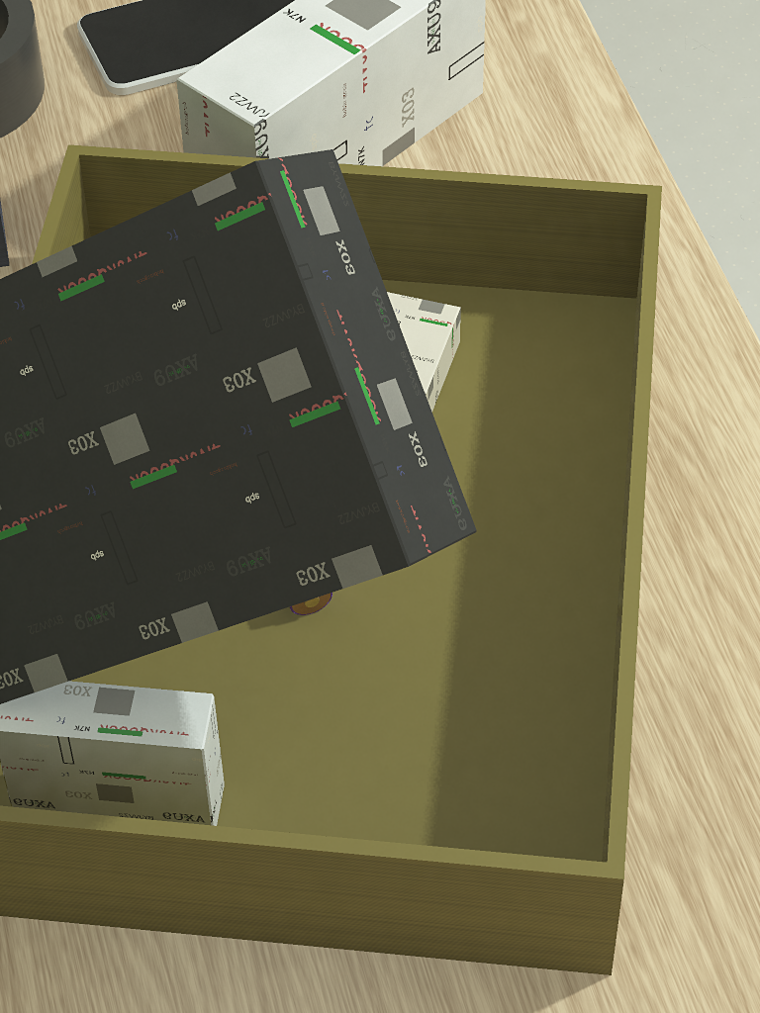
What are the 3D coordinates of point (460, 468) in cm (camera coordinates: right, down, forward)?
(3.9, -1.9, 112.7)

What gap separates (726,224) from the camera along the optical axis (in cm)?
225.6

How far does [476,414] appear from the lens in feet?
3.773

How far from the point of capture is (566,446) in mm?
1136

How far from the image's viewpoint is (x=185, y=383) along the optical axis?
2.872ft

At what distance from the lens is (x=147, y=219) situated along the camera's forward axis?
86.8cm

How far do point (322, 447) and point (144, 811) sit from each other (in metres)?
0.213

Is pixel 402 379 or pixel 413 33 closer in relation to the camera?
pixel 402 379

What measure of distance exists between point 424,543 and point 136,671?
237 mm

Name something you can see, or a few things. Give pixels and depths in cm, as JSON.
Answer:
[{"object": "box", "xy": [336, 80], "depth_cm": 119.7}]

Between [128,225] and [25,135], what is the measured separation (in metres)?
0.447

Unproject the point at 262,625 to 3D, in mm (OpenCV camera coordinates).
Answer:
(-54, 55, 1066)

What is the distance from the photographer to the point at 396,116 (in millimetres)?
1258

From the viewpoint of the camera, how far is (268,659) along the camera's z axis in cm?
105.4

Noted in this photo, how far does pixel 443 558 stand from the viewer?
3.579ft

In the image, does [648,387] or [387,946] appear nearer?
[387,946]

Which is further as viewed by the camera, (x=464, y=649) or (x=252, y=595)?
(x=464, y=649)

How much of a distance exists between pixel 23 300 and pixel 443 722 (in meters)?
0.274
